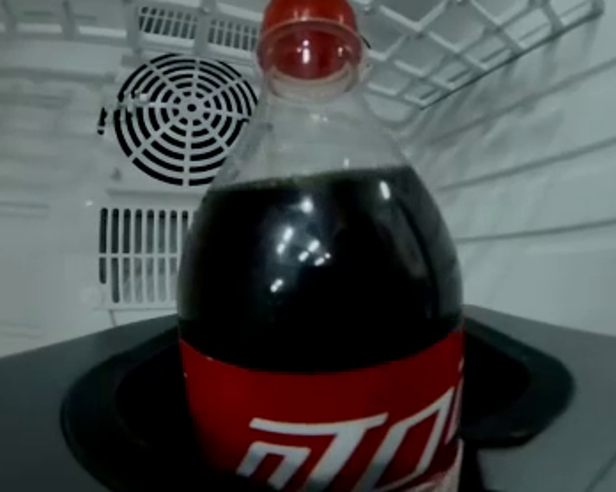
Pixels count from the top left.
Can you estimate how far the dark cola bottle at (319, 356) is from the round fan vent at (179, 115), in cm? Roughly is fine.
13
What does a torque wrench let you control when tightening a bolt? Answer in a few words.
How much torque is applied
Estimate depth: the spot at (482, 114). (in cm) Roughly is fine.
14
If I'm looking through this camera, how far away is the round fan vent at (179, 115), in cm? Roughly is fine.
12
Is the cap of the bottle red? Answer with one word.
Yes
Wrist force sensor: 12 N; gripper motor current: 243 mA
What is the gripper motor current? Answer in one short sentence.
The gripper motor current is 243 mA.
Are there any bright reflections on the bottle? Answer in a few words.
Yes, several small white glints.
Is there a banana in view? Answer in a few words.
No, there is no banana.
